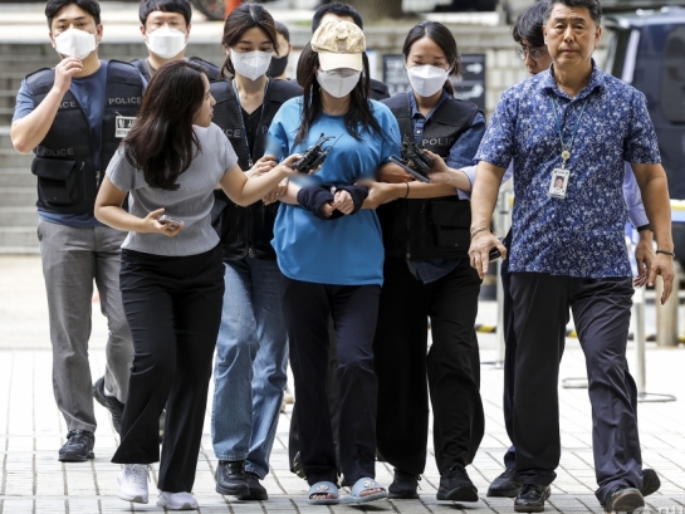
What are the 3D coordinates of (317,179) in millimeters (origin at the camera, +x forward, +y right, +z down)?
(11562, -95, -295)

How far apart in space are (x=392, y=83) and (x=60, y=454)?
17.3 meters

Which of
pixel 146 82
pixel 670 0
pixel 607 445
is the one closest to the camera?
pixel 607 445

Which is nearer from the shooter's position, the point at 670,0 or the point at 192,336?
the point at 192,336

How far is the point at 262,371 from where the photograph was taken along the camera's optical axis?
12276 millimetres

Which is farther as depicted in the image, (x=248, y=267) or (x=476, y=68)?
(x=476, y=68)

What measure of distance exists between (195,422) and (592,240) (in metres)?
1.62

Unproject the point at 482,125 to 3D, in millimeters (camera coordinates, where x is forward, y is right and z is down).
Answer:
(12271, 560, -530)

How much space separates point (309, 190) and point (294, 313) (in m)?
0.50

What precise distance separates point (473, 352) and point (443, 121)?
0.93 metres

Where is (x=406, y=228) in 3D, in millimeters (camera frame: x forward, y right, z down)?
(11890, 249, -113)

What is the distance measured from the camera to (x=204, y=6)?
38.6m

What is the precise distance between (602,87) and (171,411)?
2006 millimetres

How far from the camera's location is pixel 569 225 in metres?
11.2

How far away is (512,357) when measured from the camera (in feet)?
40.7

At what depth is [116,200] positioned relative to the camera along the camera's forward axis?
446 inches

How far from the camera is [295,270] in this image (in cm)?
1149

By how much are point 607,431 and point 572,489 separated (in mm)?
1327

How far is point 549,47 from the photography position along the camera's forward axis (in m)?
11.4

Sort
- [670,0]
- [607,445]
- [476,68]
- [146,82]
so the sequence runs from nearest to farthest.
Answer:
[607,445]
[146,82]
[476,68]
[670,0]

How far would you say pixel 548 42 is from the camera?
1143 cm

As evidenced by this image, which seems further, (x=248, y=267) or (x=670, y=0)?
(x=670, y=0)

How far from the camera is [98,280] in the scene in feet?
44.6
